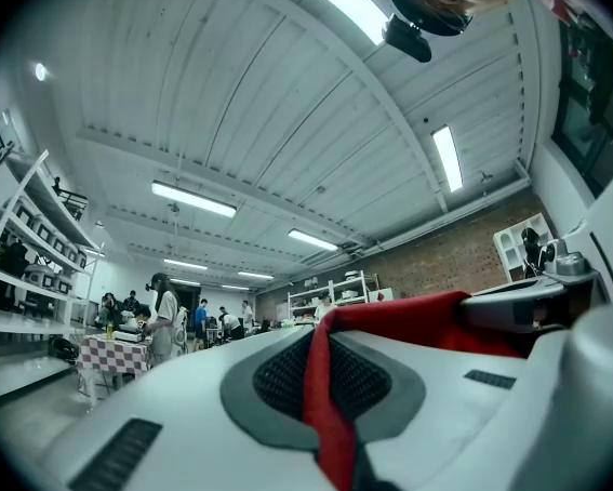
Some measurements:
Compare the spot at pixel (241,141) with the spot at pixel (350,176): which one is closer to the camera? spot at pixel (241,141)
As seen in the photo, which lies farther from the camera: the spot at pixel (232,201) or the spot at pixel (363,102)? spot at pixel (232,201)
Camera-to-spot at pixel (182,224) range in cm? Leave out the unit. 306
From where the camera is, is the spot at pixel (390,175) the more distant one compared to the spot at pixel (296,316)? (Y/N) N
